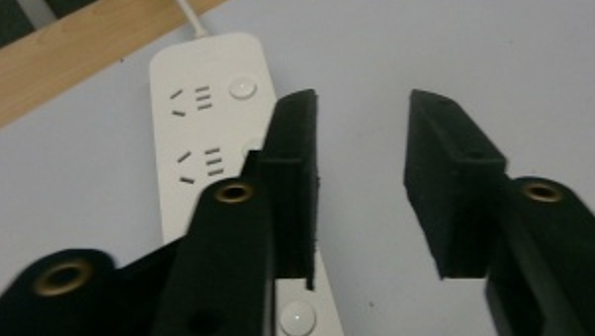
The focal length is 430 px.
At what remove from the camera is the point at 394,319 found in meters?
0.205

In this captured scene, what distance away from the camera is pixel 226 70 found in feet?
0.812

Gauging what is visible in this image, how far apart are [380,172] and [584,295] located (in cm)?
19.3

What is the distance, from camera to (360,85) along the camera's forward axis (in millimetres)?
278

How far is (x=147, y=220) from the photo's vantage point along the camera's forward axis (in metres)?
0.242

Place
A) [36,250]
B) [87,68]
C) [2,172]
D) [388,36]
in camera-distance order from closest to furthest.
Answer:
[36,250]
[2,172]
[388,36]
[87,68]

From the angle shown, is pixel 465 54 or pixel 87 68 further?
pixel 87 68

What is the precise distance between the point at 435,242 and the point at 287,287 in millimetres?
106

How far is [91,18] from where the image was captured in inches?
14.10

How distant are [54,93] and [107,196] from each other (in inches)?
4.65

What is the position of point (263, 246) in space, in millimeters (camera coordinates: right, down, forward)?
(-5, 12, 66)

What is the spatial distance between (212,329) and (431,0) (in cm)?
31.7

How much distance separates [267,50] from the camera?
30.0cm

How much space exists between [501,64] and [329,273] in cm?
18.2

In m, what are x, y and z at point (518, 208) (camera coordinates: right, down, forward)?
(0.037, 0.007, 0.069)

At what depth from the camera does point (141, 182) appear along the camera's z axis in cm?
25.4

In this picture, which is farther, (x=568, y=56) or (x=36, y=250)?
(x=568, y=56)

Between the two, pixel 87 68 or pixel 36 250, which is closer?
pixel 36 250

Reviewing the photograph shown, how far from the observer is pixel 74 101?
0.288 metres

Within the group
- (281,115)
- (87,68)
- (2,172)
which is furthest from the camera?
(87,68)

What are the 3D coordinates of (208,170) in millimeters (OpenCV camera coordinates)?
(-43, 1, 216)

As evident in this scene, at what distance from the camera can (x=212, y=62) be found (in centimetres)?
25.2

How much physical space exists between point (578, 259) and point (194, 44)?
0.795 ft
